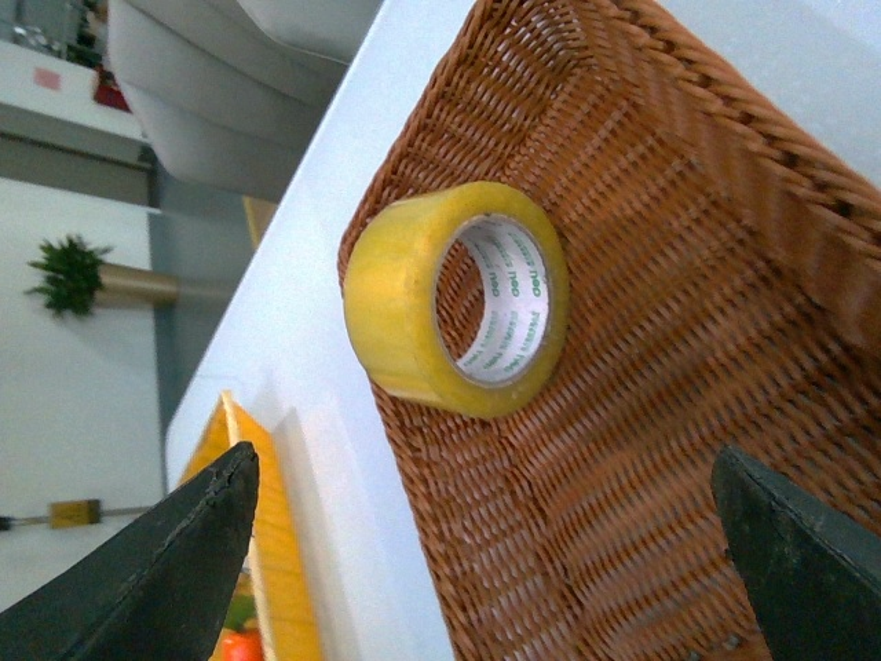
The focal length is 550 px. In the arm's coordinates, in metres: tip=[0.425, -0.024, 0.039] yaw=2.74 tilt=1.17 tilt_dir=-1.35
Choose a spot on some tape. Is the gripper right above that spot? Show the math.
Tape: pixel (510, 237)
Where the gripper would land: (840, 493)
Gap right in the picture ≈ -0.103 m
Gap up in the picture ≈ 0.127 m
Picture right, in the arm's axes = (cos(yaw), sin(yaw)) = (cos(2.74), sin(2.74)) = (-0.920, 0.391)
Picture up, in the arm's axes = (-sin(yaw), cos(yaw)) = (-0.391, -0.920)
Move = gap right × picture right + gap up × picture up = -0.103 × (-0.920, 0.391) + 0.127 × (-0.391, -0.920) = (0.045, -0.157) m
New position = tip + move = (0.425, -0.024) + (0.045, -0.157) = (0.470, -0.181) m
Length of the move = √(0.045² + (-0.157)²) = 0.163 m
Lined up (within 0.02 m)? 0.163 ≥ 0.02, so no
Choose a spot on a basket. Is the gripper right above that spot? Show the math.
Basket: pixel (720, 237)
Where the gripper would land: (840, 493)
Gap right in the picture ≈ -0.020 m
Gap up in the picture ≈ 0.108 m
Picture right, in the arm's axes = (cos(yaw), sin(yaw)) = (cos(2.74), sin(2.74)) = (-0.920, 0.391)
Picture up, in the arm's axes = (-sin(yaw), cos(yaw)) = (-0.391, -0.920)
Move = gap right × picture right + gap up × picture up = -0.020 × (-0.920, 0.391) + 0.108 × (-0.391, -0.920) = (-0.024, -0.107) m
New position = tip + move = (0.425, -0.024) + (-0.024, -0.107) = (0.401, -0.131) m
Length of the move = √((-0.024)² + (-0.107)²) = 0.110 m
Lined up (within 0.02 m)? 0.110 ≥ 0.02, so no
